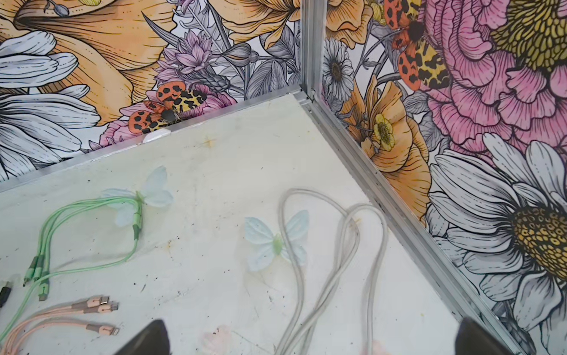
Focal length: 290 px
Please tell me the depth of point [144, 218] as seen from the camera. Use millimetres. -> The depth is 477 millimetres.
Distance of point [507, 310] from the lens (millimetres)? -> Around 380 millimetres.
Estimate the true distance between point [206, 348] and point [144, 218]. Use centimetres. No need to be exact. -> 21 centimetres or so.
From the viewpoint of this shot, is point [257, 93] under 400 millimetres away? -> No
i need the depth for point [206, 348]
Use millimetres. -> Looks like 370 millimetres.
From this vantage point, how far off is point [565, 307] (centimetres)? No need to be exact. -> I'd estimate 30 centimetres.
